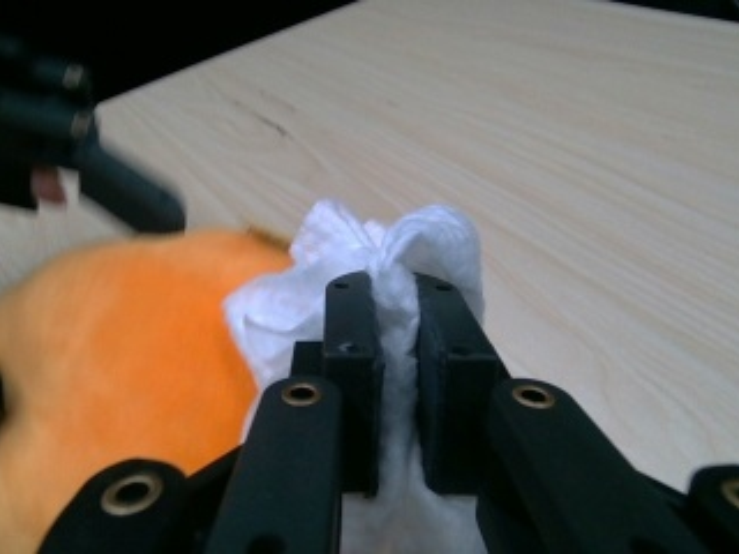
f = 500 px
How far is the surface at (183, 183) from me, looking through this camera, in inches? Format: JSON
Answer:
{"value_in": 13.4}
Camera distance of the surface at (735, 38), in inches? Format: JSON
Answer:
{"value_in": 15.6}
At what distance from the camera does the surface at (659, 35) appear, in inches? Format: JSON
Answer:
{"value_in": 16.4}
Tell me if the surface at (26, 204) is beyond 14 inches from the camera. Format: JSON
Answer:
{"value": false}
What's the spatial distance between the surface at (463, 356) and the surface at (525, 236), in inches? Format: JSON
Answer:
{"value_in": 8.0}
